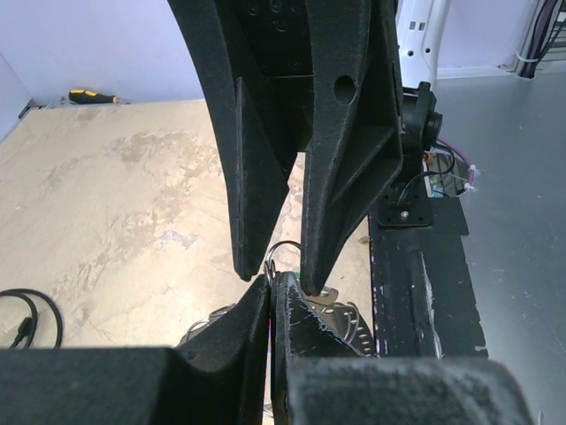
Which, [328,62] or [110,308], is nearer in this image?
[328,62]

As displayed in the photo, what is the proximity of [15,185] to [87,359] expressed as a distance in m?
0.781

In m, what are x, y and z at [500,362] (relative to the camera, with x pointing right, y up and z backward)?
(0.218, -0.150, -0.367)

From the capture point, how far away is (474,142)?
0.579 m

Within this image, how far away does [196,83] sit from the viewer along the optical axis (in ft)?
2.671

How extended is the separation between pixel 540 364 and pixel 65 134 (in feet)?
2.766

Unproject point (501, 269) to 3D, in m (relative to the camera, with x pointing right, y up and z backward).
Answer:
(0.257, -0.067, -0.432)

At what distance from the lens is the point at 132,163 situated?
669 millimetres

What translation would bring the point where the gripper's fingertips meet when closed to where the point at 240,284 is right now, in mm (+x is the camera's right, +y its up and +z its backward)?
(-51, -64, -329)

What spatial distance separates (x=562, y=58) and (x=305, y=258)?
2.678 feet

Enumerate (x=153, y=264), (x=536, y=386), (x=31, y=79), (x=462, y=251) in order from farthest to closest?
(x=31, y=79) > (x=153, y=264) > (x=462, y=251) > (x=536, y=386)

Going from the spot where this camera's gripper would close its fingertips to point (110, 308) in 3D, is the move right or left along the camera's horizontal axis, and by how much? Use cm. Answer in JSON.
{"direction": "left", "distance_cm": 21.2}

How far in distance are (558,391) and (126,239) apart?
54.2 centimetres

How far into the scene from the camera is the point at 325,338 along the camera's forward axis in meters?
0.084

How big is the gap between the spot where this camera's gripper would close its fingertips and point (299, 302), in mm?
38

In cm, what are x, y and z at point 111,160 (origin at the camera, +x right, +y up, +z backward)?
(-30.2, 9.1, -68.2)

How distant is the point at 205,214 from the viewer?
0.563 metres

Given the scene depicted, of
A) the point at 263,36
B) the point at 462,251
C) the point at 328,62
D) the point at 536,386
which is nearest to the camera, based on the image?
the point at 328,62

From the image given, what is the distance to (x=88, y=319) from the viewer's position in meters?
0.474

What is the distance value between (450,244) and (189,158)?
434 millimetres

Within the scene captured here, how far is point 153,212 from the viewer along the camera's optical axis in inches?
22.88

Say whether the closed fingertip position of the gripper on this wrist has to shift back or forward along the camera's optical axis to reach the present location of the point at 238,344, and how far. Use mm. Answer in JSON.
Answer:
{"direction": "back", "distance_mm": 68}

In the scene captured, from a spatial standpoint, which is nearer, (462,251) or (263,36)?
(263,36)

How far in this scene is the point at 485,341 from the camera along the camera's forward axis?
383 mm

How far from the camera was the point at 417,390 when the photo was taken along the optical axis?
0.032m

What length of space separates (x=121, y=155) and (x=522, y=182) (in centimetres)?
64.8
